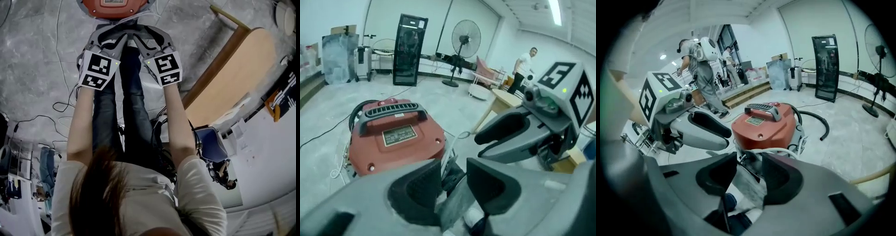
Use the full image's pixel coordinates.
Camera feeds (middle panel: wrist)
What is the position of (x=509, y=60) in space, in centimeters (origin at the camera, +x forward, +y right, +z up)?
(274.2, 241.0, 223.7)

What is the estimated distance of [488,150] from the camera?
0.389ft

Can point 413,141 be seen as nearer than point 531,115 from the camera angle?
No

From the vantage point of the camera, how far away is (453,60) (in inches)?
89.58

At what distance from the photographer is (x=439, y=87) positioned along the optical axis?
1.714 m

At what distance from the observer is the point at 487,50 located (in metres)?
2.531

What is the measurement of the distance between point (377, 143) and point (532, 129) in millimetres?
231

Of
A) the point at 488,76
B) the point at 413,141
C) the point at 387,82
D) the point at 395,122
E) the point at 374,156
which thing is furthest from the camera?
the point at 488,76

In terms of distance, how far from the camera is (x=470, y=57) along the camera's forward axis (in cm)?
252.5

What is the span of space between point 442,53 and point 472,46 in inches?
35.52

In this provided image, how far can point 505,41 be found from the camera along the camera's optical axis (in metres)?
2.272

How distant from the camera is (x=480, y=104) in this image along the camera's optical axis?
156.4 centimetres

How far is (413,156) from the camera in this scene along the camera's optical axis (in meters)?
0.132

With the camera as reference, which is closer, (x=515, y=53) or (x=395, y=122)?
(x=395, y=122)

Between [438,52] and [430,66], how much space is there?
0.506 metres

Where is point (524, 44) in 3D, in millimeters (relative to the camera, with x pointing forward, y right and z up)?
(2105, 2800, 2737)

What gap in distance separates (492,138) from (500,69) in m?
3.833
